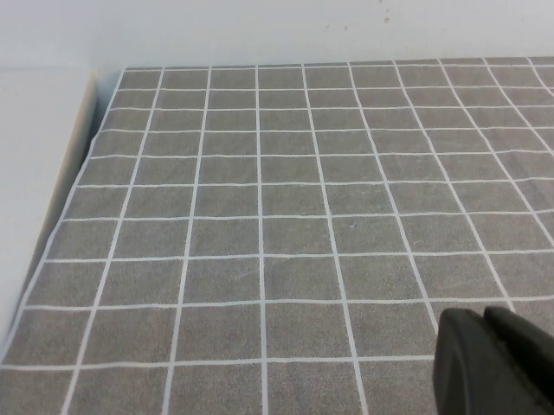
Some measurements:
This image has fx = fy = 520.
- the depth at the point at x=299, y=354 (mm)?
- Estimated at 278 millimetres.
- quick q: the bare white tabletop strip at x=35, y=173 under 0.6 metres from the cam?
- yes
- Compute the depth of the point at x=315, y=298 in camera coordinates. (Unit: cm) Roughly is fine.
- 31 centimetres, roughly.
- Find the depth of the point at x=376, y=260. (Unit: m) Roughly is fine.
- The depth is 0.33 metres.
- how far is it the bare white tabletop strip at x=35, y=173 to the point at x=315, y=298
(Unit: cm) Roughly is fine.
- Roughly 24 centimetres in a straight line.
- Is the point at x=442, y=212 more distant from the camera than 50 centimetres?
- no
